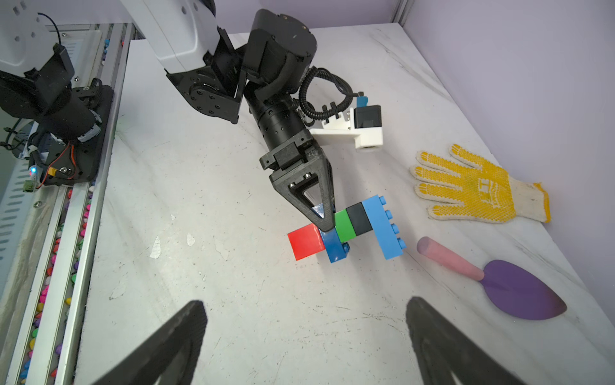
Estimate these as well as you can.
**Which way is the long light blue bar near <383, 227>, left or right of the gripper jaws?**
Right

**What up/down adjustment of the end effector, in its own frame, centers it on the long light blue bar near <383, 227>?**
0.05 metres down

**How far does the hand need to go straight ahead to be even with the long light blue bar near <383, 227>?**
0.12 metres

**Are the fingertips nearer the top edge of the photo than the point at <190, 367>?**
Yes

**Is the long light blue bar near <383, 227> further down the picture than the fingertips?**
No

